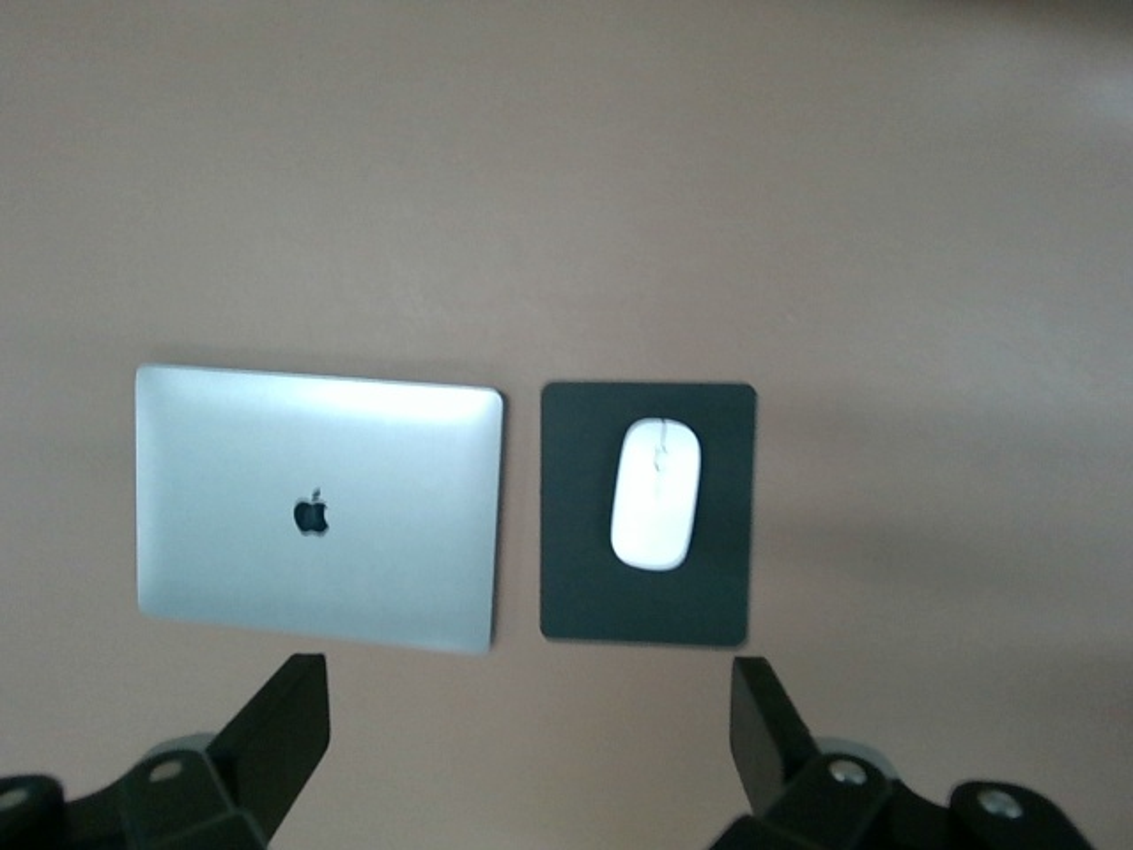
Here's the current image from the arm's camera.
### Which of the silver laptop or the white mouse would leave less free room in a box after being packed?
(A) the silver laptop
(B) the white mouse
A

### If the picture were rotated 270 degrees clockwise, would the white mouse appear above or below the silver laptop?
(A) above
(B) below
A

### Moving the silver laptop the greatest distance sideways to touch a side border, which border, left or right, would it touch?
(A) right
(B) left
A

### Standing equally far from each, which of the white mouse or the silver laptop would call for the longer focal length to fill the shot?
(A) the white mouse
(B) the silver laptop
A

